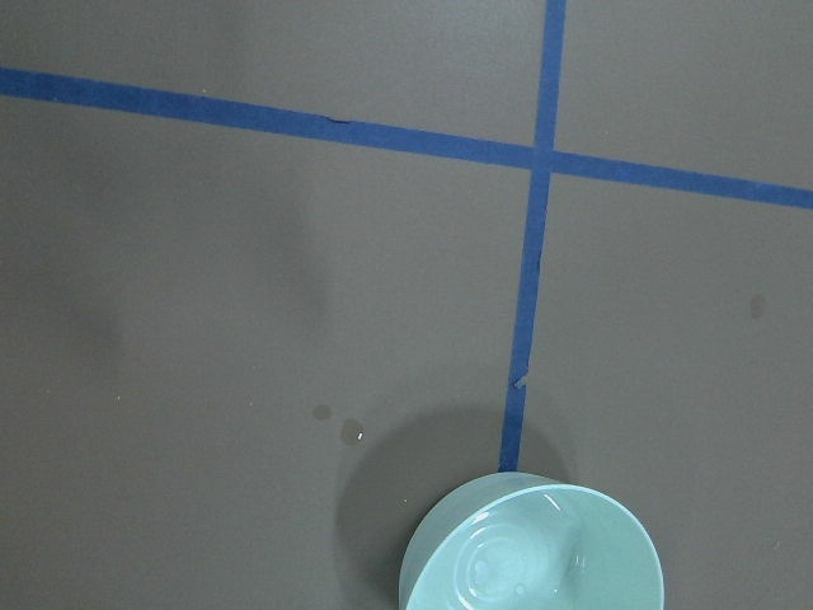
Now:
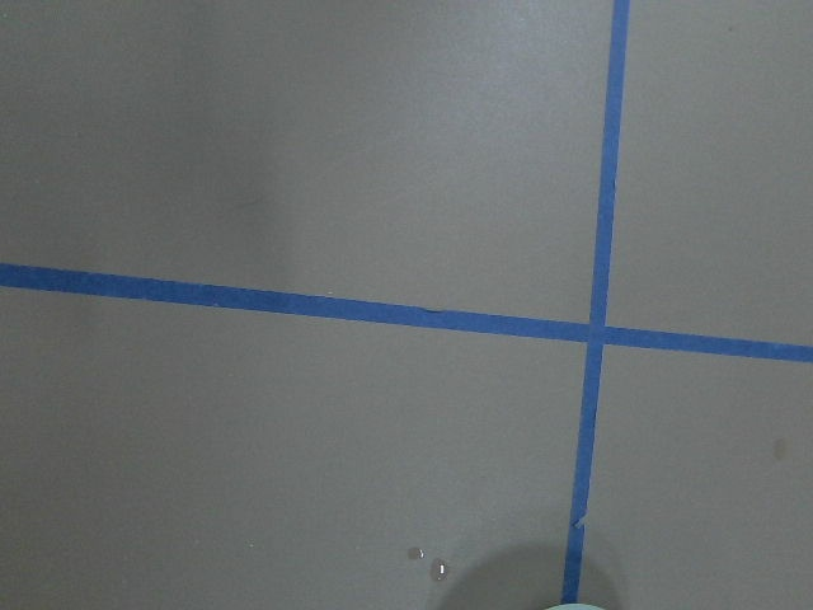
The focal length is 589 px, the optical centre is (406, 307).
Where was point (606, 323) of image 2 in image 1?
[555, 147]
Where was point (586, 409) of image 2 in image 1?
[529, 251]
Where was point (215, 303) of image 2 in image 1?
[54, 97]
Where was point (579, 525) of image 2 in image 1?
[520, 385]
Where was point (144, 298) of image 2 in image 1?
out of view
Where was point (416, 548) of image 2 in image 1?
[323, 407]
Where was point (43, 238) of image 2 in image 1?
out of view
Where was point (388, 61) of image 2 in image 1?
out of view
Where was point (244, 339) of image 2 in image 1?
[95, 146]
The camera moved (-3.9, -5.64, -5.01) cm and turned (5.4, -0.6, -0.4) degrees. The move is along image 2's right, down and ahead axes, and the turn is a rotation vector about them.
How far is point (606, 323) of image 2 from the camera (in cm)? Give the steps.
In image 1: (555, 147)
Lens distortion: small
Without the rotation = (555, 147) rotated by (-5.4, 0.6, 0.4) degrees = (559, 206)
Parallax in y = 206 - 323 = -117 px
Pixels from centre = 206 - 307 = -101 px
Depth = (focal length * move down - pixels from centre * move ahead) / parallax = (589 * (-5.64) - (-101) * (-5.01)) / (-117) = (-3321.96 - 506.01) / (-117) = -3827.97 / (-117) = 32.7 cm
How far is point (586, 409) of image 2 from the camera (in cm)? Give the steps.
In image 1: (529, 251)
Lens distortion: small
Without the rotation = (529, 251) rotated by (-5.4, 0.6, 0.4) degrees = (535, 307)
Parallax in y = 307 - 409 = -102 px
Pixels from centre = 307 - 307 = 0 px
Depth = (focal length * move down - pixels from centre * move ahead) / parallax = (589 * (-5.64) - 0 * (-5.01)) / (-102) = (-3321.96 - 0) / (-102) = -3321.96 / (-102) = 32.6 cm
